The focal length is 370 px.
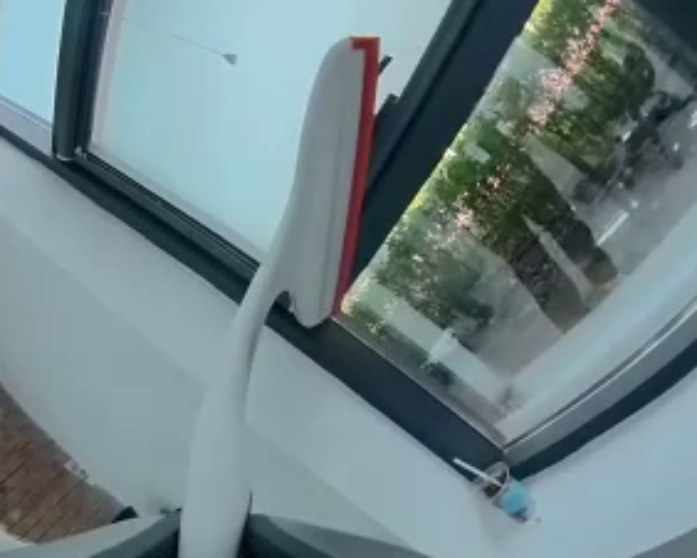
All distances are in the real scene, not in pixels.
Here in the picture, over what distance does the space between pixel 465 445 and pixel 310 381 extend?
0.402 m

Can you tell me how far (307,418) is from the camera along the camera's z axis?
0.713 m

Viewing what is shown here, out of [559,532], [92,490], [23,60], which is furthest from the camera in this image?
[92,490]

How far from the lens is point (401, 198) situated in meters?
0.719

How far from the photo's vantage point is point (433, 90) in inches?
24.72

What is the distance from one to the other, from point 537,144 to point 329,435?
26.74 inches

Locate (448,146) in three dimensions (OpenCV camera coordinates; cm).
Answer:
(18.2, -23.3, 68.3)

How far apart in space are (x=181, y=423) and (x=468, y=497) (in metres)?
0.674

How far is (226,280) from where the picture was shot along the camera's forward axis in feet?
2.805

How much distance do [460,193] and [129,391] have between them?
0.869 m

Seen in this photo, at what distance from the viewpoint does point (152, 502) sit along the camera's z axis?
3.435 feet

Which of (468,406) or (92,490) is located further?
(92,490)

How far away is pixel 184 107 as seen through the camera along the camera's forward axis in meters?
0.831

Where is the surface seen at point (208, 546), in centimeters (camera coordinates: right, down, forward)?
(-3.3, 7.0, 7.7)

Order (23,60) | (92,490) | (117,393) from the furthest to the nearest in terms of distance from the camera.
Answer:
(92,490) > (23,60) > (117,393)

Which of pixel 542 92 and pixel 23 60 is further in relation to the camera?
pixel 23 60

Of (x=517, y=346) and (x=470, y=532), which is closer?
(x=470, y=532)

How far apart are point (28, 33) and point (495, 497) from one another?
1943mm

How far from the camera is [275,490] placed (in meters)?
0.681

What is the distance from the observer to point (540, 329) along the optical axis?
2.711ft

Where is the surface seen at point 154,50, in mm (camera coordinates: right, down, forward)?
(-434, -588, 787)

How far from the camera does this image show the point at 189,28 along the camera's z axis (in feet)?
2.448
